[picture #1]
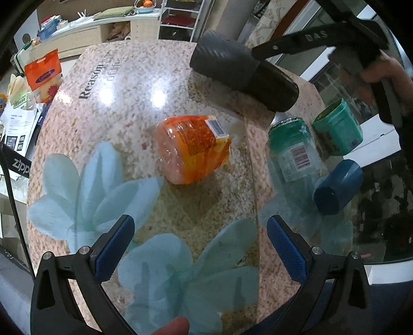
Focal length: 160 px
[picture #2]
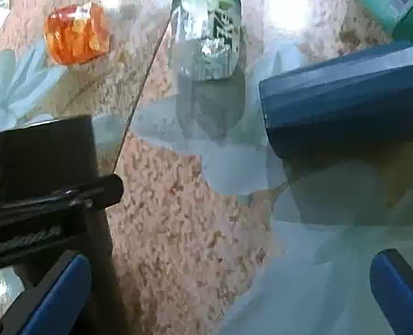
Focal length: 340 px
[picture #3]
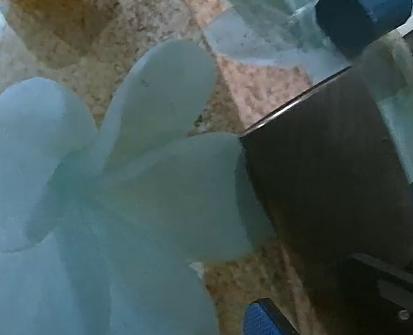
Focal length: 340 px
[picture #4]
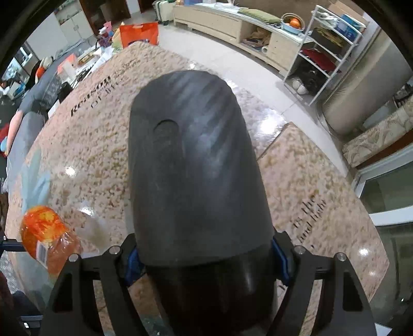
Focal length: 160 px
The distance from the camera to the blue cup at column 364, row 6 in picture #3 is 0.236 meters.
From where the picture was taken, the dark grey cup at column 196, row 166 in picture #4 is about 0.066 meters away.
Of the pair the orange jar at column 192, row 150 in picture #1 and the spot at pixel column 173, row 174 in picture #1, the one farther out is the spot at pixel column 173, row 174 in picture #1.
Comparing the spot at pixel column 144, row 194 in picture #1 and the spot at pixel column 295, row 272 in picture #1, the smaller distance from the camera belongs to the spot at pixel column 295, row 272 in picture #1.
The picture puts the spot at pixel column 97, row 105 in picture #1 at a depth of 0.174 meters.
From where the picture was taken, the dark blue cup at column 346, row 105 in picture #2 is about 0.182 meters away.
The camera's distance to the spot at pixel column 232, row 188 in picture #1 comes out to 0.192 meters.
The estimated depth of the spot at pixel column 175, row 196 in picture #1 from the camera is 0.172 meters.
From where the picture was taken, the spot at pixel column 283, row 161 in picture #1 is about 0.192 meters away.
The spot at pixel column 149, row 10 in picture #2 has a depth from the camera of 0.320 meters.
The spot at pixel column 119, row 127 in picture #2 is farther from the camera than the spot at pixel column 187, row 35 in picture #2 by 0.052 meters.
